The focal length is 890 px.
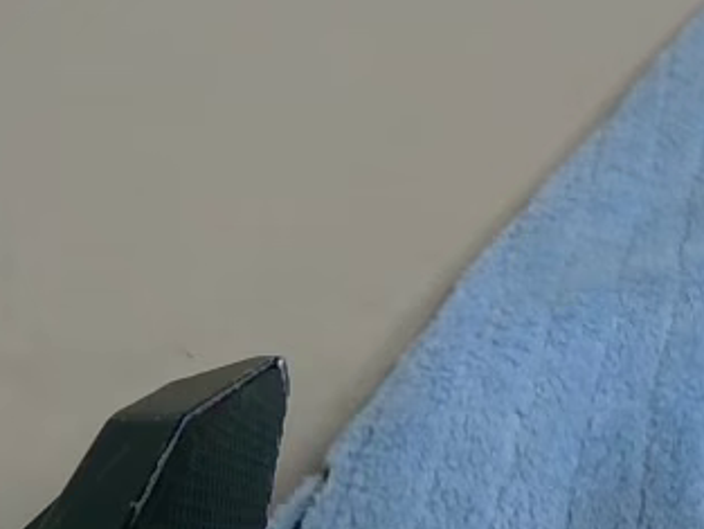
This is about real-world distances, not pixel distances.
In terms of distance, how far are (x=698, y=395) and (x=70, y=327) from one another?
0.122m

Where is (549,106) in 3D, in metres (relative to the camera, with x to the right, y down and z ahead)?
(0.052, -0.042, 0.231)

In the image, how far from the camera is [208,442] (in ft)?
0.273

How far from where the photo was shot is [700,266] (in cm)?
17.0

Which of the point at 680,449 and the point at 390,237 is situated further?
the point at 390,237

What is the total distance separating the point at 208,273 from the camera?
0.636 feet

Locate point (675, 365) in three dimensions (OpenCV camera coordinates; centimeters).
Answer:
(5.8, 1.8, 15.2)

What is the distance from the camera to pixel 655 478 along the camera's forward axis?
0.447 ft

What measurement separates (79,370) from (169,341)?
0.67 inches

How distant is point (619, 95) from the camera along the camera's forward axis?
0.232 metres

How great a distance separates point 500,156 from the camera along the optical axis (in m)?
0.217

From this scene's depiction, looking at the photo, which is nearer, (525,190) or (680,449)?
(680,449)

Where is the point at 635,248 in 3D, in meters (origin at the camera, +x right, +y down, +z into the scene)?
(0.058, -0.003, 0.175)

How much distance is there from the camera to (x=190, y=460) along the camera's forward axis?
79 mm

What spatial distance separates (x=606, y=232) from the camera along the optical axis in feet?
0.590

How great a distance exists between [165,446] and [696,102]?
0.189m

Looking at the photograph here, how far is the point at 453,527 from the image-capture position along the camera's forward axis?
0.434 feet

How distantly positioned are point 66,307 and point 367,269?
6.2 centimetres

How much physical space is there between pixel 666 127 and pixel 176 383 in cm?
15.8
